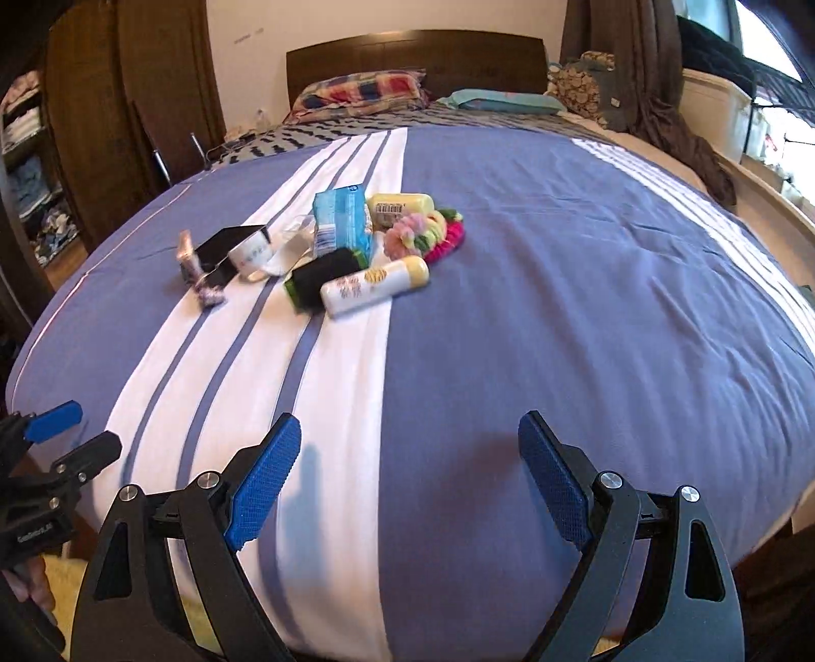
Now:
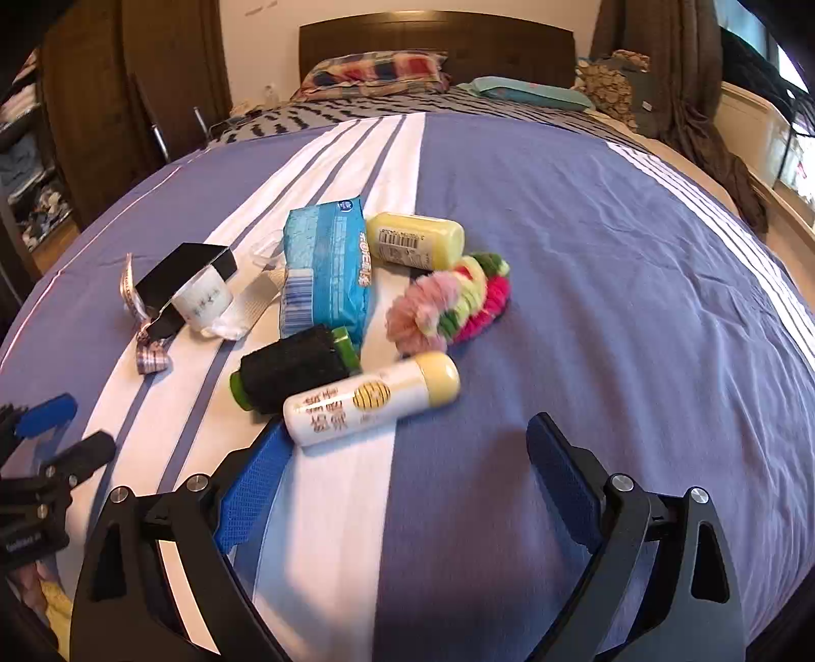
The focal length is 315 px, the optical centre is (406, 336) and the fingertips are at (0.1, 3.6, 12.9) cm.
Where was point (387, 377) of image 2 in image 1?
[385, 266]
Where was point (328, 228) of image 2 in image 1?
[343, 201]
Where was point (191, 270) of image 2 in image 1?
[239, 238]
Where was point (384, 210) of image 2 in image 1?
[378, 192]
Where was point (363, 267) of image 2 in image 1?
[367, 223]
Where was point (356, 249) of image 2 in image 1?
[362, 213]
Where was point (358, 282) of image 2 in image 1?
[364, 231]
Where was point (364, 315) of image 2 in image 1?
[369, 250]
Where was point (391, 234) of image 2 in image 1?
[384, 205]
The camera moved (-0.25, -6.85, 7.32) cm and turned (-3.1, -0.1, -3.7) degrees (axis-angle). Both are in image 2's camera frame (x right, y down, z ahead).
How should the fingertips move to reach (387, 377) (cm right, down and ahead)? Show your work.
Same point in image 1: (385, 266)
Lens distortion: small
Corrected for the turn = (385, 266) rotated by (3.1, 0.1, 3.7) degrees = (390, 247)
Parallax in y = 247 − 377 = -130 px
Pixels from centre = 247 − 336 = -89 px
Depth = (focal length × move down − pixels from centre × move ahead) / parallax = (315 × (-6.85) − (-89) × 7.32) / (-130) = (-2157.75 − (-651.48)) / (-130) = -1506.27 / (-130) = 11.6 cm
Right of the camera = (x − centre x) × depth / focal length = (387 − 406) × 11.6 / 315 = -0.7 cm
Down from the camera = (y − centre y) × depth / focal length = (377 − 336) × 11.6 / 315 = 1.5 cm
From the fingertips = (right, down, depth) − fingertips = (-0.7, 1.5, 11.6) − (0.1, 3.6, 12.9) = (-0.8, -2.1, -1.3) cm
Between the fingers? no
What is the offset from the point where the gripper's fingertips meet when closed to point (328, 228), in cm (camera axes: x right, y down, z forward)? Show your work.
Same point in image 1: (343, 201)
Lens distortion: too large to triangulate
Depth by eye ≈ 15.4 cm
Right of the camera ≈ -4.1 cm
Down from the camera ≈ -5.6 cm
From the fingertips = (right, down, depth) − fingertips = (-4.1, -5.6, 15.4) − (0.1, 3.6, 12.9) = (-4.2, -9.2, 2.5) cm
Between the fingers? no
